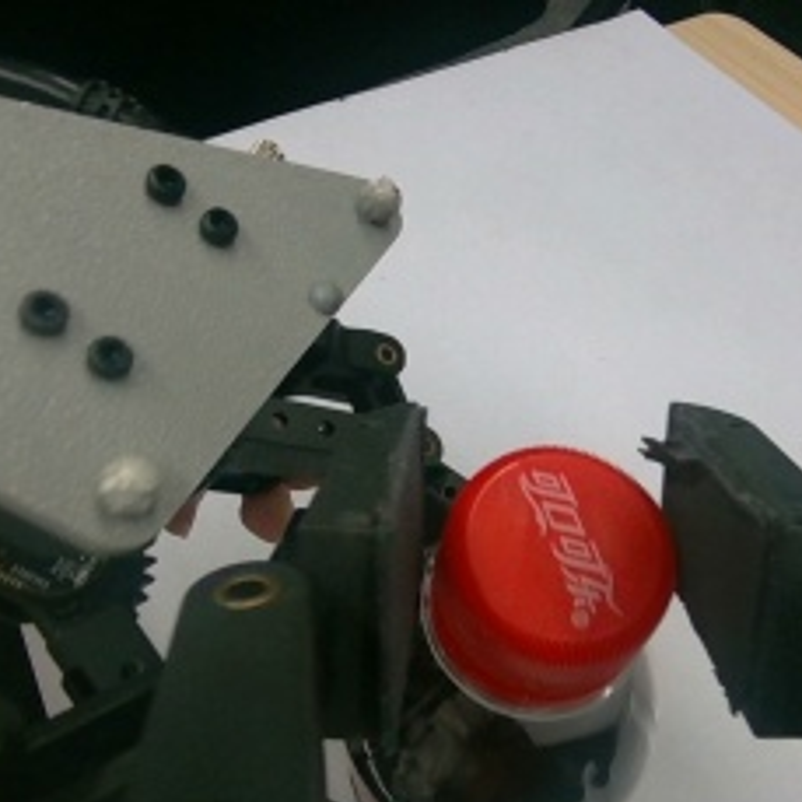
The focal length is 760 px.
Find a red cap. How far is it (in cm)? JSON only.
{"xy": [544, 579], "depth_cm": 10.4}
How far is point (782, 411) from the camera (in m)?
0.352
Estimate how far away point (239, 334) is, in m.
0.074
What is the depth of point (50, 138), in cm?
6.7
